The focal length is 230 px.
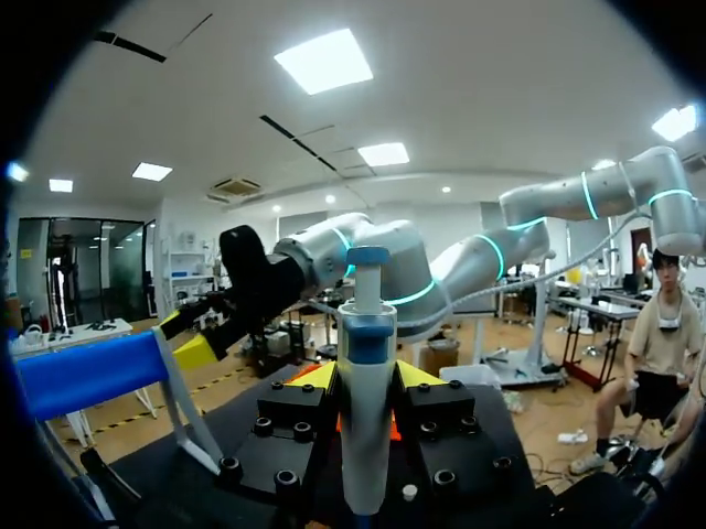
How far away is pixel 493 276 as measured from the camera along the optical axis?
0.375 m

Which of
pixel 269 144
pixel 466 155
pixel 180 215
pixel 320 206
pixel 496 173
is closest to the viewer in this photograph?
pixel 269 144

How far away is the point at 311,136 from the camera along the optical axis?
233.0 cm

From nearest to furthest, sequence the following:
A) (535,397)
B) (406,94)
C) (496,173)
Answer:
(535,397)
(406,94)
(496,173)

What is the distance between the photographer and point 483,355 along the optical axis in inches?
84.58

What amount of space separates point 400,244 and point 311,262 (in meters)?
0.117

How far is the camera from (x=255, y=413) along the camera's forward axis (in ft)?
1.468

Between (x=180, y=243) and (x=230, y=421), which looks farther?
(x=180, y=243)

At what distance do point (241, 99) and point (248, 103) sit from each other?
0.302ft

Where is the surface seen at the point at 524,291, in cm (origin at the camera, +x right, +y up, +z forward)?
(303.3, -29.4, 367.8)

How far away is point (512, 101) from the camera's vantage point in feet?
4.583

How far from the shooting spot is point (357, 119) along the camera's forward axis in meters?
2.049

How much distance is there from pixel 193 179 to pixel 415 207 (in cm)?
452.8

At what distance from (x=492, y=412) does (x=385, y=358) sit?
0.532 metres

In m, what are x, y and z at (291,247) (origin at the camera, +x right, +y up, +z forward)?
(-0.096, 0.038, 0.301)

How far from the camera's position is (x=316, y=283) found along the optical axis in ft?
1.023

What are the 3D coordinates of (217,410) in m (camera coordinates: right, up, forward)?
(-0.363, -0.334, 0.426)

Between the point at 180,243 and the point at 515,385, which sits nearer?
the point at 515,385

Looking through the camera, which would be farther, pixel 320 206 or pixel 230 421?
pixel 320 206

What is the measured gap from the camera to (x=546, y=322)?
3367 millimetres

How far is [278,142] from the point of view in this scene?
2374mm

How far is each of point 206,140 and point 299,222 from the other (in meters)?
3.947

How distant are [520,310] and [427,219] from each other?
9.257ft
